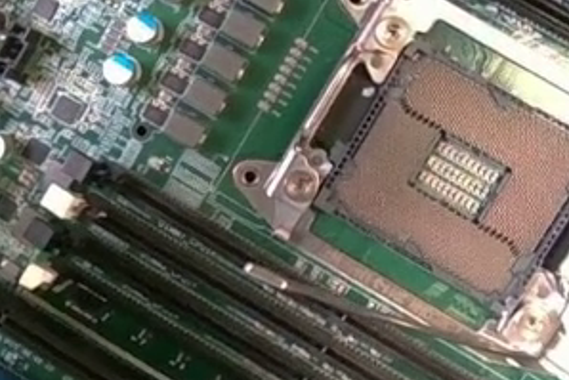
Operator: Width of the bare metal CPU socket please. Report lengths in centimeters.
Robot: 5.9
